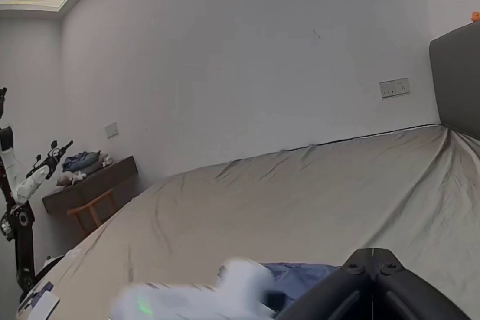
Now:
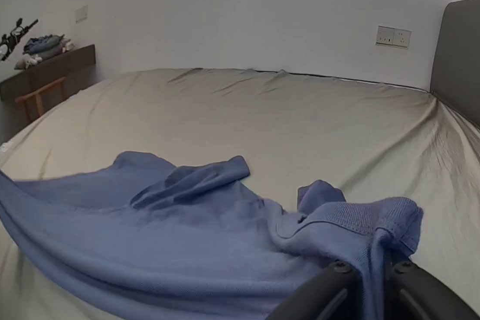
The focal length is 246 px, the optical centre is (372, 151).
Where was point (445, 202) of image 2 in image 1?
[465, 213]
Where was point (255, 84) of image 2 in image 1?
[292, 162]
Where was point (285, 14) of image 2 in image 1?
[298, 96]
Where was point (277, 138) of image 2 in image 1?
[326, 202]
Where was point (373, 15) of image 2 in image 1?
[371, 74]
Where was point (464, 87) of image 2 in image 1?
[466, 112]
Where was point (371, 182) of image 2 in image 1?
[406, 215]
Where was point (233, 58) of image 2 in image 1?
[265, 144]
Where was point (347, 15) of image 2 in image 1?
[350, 82]
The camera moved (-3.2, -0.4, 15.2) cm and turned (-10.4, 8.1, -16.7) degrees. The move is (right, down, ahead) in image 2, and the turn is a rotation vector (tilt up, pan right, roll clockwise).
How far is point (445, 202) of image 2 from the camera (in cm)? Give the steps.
Same point in image 1: (465, 213)
Lens distortion: too large to triangulate
Depth ≈ 43.4 cm
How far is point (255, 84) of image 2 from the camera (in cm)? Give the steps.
Same point in image 1: (292, 162)
Lens distortion: too large to triangulate
Depth ≈ 94.7 cm
